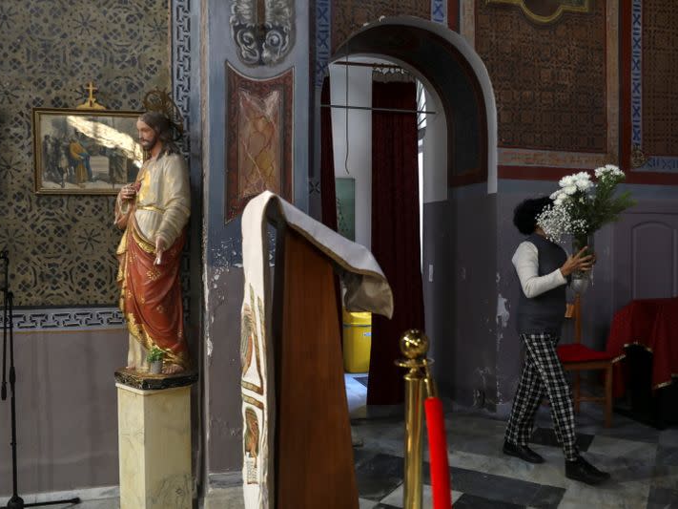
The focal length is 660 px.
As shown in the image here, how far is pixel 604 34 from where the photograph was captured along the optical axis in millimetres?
5268

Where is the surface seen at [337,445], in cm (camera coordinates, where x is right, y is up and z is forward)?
(-1, -65, 225)

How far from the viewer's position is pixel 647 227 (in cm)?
549

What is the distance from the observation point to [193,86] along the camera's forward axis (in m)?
3.95

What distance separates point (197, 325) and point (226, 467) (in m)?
0.88

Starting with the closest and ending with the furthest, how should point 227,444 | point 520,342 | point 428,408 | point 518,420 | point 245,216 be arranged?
point 428,408 → point 245,216 → point 227,444 → point 518,420 → point 520,342

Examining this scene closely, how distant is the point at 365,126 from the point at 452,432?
338 cm

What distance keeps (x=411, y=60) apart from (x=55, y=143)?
118 inches

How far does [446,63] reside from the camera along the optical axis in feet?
17.3

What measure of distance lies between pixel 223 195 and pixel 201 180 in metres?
0.50

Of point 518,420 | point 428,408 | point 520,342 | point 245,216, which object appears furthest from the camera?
point 520,342

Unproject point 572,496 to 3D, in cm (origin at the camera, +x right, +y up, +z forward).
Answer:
(129, -133, 366)

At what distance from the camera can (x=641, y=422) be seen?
504cm

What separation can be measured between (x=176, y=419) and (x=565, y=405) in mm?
2128

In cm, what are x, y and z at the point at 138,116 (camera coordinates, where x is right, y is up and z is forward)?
(-118, 81, 390)

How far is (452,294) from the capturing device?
579 centimetres

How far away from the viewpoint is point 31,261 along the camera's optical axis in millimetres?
3800

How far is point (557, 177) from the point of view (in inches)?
204

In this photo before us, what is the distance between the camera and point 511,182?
509cm

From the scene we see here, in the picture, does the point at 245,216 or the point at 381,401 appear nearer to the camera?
the point at 245,216

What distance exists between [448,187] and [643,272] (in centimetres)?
175

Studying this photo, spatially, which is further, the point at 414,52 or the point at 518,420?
the point at 414,52
